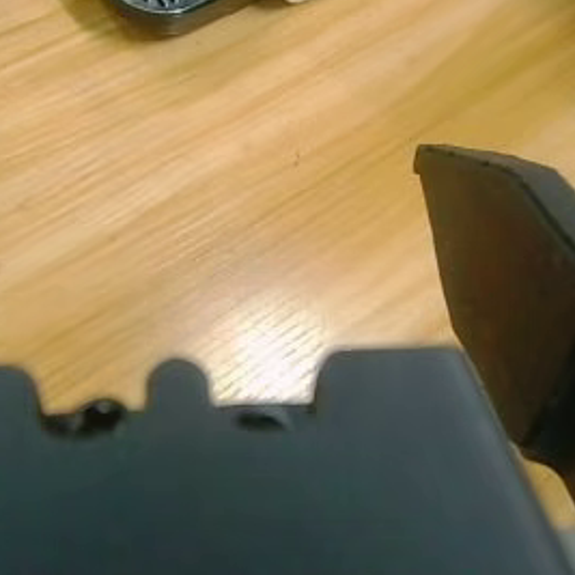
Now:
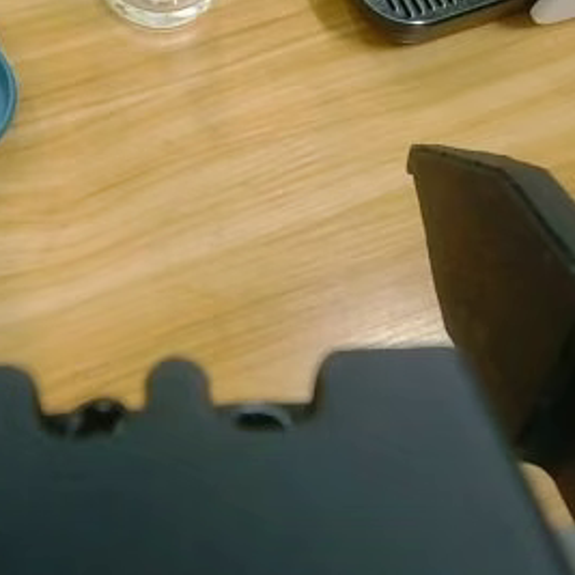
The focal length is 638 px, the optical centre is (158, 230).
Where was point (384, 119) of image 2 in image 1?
[160, 116]
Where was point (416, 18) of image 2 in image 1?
[172, 7]
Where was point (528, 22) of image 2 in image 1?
[281, 2]
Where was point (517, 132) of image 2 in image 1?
[292, 110]
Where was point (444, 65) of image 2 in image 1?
[210, 53]
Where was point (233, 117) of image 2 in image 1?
out of view
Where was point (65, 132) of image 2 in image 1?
out of view
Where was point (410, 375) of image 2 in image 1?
on the gripper
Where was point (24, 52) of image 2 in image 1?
out of view
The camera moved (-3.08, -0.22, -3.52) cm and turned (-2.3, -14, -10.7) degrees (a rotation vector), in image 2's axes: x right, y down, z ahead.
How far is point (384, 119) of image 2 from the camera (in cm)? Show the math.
Same point in image 1: (160, 116)
Lens distortion: small
Without the rotation = (160, 116) rotated by (2.3, 14, 10.7) degrees = (344, 102)
Shift in x = 344 - 384 = -40 px
Pixels from centre = 344 - 158 = 186 px
Depth = (focal length * move right - pixels from centre * move ahead) / shift = (638 * (-3.08) - 186 * (-3.52)) / (-40) = (-1965.04 - (-654.72)) / (-40) = -1310.32 / (-40) = 32.8 cm
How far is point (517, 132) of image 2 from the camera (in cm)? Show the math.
Same point in image 1: (292, 110)
Lens distortion: small
Without the rotation = (292, 110) rotated by (2.3, 14, 10.7) degrees = (494, 116)
Shift in x = 494 - 517 = -23 px
Pixels from centre = 494 - 158 = 336 px
Depth = (focal length * move right - pixels from centre * move ahead) / shift = (638 * (-3.08) - 336 * (-3.52)) / (-23) = (-1965.04 - (-1182.72)) / (-23) = -782.32 / (-23) = 34.0 cm
